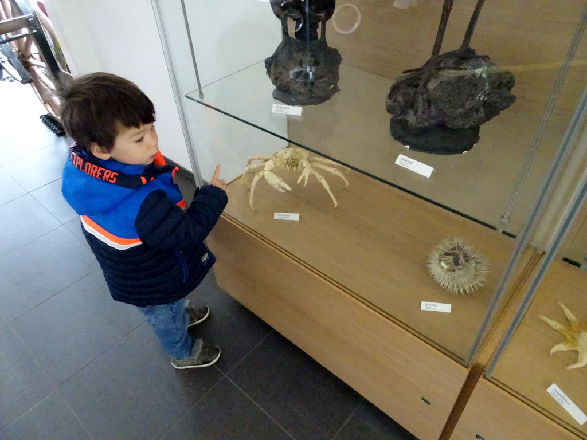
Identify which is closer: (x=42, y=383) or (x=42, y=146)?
(x=42, y=383)

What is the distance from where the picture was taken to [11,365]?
1.59 metres

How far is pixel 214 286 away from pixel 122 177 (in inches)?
40.5

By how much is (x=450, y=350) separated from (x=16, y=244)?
88.0 inches

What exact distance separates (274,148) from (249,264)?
42 cm

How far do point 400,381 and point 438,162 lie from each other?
0.63 meters

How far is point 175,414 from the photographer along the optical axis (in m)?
1.41

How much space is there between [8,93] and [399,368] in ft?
13.4

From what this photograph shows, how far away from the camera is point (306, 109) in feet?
3.49

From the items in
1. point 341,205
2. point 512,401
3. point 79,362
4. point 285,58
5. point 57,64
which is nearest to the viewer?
point 512,401

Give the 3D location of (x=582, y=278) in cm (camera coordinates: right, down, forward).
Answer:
(75, 15, 102)

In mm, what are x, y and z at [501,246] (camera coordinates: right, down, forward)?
(430, 54, 805)

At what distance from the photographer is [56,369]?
5.14 feet

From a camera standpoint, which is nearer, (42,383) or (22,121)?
(42,383)

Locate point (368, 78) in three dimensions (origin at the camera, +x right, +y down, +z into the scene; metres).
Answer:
(0.21, -0.40, 1.09)

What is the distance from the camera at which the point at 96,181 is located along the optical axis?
92 cm

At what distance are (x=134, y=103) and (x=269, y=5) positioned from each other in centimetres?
46

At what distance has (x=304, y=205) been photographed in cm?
137

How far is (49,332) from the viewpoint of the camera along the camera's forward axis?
1697mm

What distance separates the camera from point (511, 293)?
3.18 ft

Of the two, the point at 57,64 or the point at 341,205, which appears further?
the point at 57,64

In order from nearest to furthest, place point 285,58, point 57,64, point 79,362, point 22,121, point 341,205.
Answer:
1. point 285,58
2. point 341,205
3. point 79,362
4. point 57,64
5. point 22,121

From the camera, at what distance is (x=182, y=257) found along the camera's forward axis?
1.17 m
